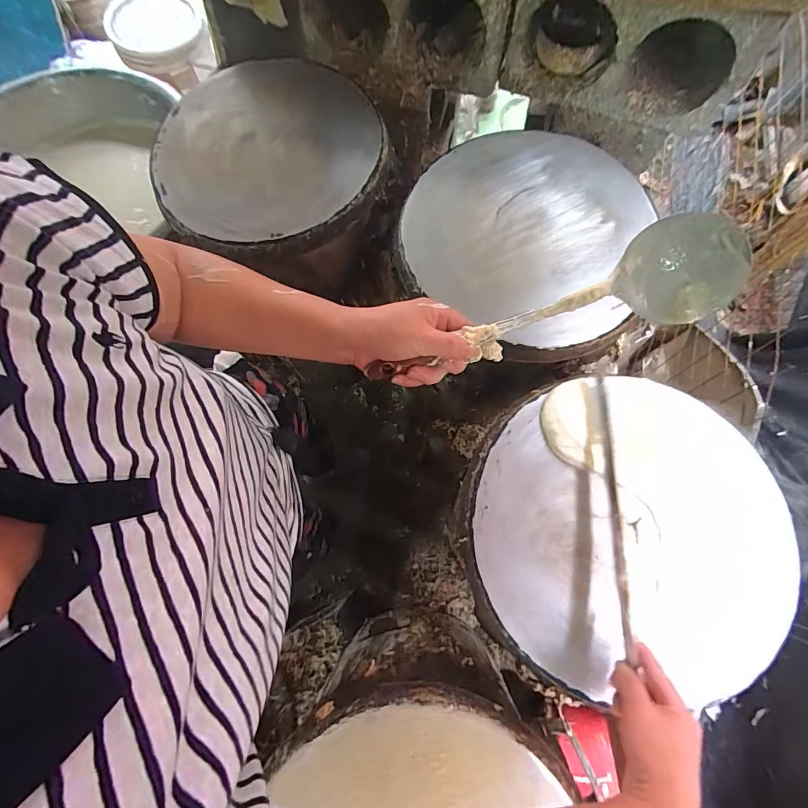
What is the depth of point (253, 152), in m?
0.628
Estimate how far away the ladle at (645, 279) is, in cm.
36.5
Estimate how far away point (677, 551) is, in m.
0.461
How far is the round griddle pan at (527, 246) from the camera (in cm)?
59.5
